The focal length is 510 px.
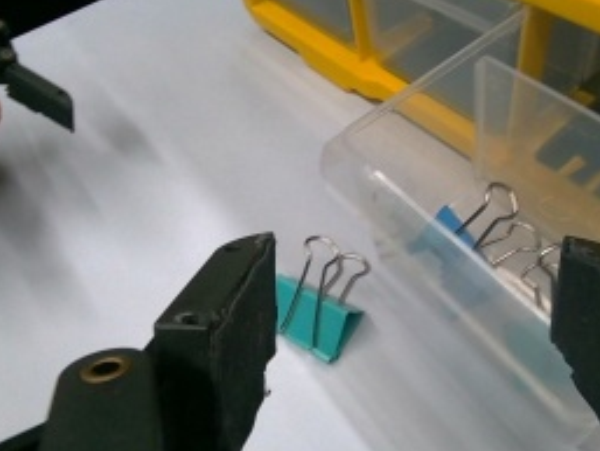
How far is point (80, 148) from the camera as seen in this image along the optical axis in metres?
0.37

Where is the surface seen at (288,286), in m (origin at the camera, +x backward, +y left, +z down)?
(-0.241, 0.005, 0.029)

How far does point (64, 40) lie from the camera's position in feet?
1.55

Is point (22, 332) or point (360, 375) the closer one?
point (360, 375)

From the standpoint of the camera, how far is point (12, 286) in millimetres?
310

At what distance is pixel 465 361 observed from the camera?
22.0cm

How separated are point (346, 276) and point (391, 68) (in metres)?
0.14

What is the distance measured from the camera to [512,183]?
234 mm

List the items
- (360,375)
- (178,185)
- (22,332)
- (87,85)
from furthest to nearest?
(87,85) > (178,185) > (22,332) > (360,375)

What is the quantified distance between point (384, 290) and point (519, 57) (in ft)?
0.41

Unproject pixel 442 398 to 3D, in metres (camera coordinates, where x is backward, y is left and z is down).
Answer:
(-0.213, -0.062, 0.075)

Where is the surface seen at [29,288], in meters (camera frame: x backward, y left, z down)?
(-0.306, 0.151, 0.036)

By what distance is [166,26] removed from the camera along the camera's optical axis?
45.3cm

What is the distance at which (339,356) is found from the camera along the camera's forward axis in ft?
0.78

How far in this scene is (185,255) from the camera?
0.29 m

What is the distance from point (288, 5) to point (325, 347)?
0.26 m

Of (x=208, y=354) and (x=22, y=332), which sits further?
(x=22, y=332)

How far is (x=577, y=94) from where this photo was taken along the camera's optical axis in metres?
0.27

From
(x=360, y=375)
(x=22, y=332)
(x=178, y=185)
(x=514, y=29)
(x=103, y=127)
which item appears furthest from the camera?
(x=103, y=127)

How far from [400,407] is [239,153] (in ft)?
0.63

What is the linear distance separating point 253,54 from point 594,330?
1.191 feet

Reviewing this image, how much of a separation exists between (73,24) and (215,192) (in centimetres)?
27.9

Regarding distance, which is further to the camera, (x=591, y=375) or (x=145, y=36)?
(x=145, y=36)
